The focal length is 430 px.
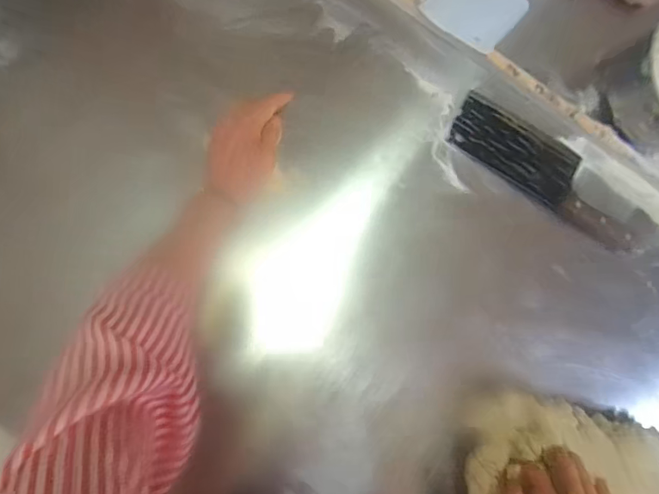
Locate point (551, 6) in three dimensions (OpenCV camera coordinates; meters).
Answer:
(0.324, -0.351, 0.669)

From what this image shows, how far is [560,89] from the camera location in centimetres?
61.2

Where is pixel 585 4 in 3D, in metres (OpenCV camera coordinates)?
(0.365, -0.345, 0.655)

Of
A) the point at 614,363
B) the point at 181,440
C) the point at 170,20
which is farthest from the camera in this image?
the point at 614,363

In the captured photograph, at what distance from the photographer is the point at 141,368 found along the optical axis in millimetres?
291

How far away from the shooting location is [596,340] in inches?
22.55

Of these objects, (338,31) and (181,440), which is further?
(338,31)

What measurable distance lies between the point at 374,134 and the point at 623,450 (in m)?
0.467

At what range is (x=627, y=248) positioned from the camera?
57.4 centimetres

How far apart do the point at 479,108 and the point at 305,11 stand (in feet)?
0.818

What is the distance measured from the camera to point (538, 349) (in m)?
0.551

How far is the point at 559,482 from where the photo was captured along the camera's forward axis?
16.54 inches

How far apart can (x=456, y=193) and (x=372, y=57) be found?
0.648 ft

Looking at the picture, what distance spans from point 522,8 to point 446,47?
110mm

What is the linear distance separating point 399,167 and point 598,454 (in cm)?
39.1

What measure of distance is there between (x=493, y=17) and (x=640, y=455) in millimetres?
558

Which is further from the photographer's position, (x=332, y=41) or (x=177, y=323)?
(x=332, y=41)

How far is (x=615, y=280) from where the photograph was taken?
0.572m

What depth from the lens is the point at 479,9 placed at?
590 millimetres

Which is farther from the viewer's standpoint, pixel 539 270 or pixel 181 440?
pixel 539 270

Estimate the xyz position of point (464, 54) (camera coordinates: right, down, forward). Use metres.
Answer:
(0.167, -0.239, 0.563)

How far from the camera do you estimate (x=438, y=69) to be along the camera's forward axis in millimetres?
564

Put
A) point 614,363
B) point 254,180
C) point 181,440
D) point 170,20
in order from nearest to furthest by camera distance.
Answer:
point 181,440
point 254,180
point 170,20
point 614,363
